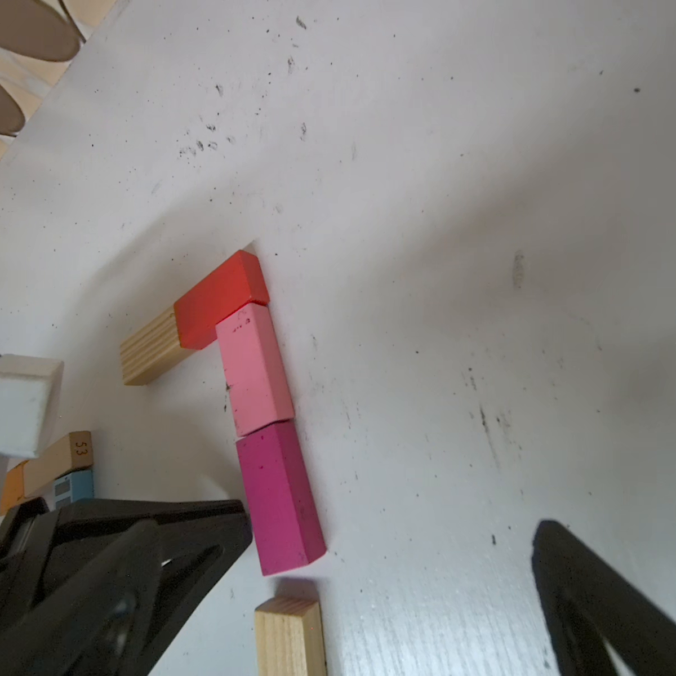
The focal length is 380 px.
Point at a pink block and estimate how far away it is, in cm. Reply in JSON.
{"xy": [257, 370], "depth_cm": 19.8}
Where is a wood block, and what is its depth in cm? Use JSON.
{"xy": [147, 347], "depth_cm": 24.8}
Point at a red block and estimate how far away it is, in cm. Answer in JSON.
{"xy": [221, 299], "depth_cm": 21.6}
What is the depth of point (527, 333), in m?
0.154
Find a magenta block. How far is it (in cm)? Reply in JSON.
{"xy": [280, 497], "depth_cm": 18.2}
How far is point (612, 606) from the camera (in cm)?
7.1
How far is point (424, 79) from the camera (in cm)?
19.2
